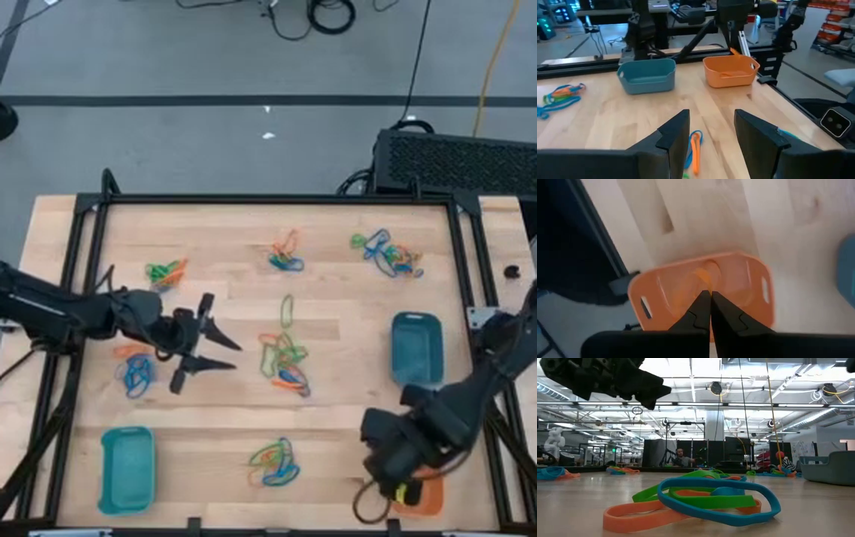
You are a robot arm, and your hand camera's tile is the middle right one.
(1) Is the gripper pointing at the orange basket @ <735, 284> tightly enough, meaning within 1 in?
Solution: no
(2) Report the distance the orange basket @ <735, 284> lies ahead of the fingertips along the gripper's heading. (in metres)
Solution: 0.104 m
